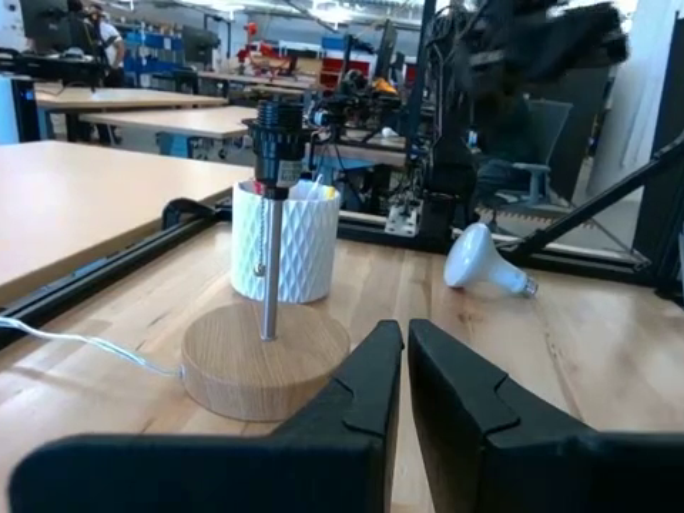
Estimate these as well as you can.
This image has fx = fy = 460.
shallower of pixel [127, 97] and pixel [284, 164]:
pixel [284, 164]
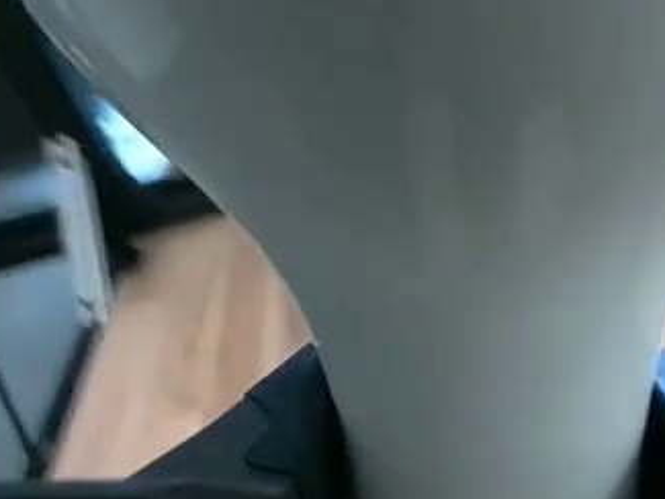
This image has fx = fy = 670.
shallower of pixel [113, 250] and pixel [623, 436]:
pixel [623, 436]
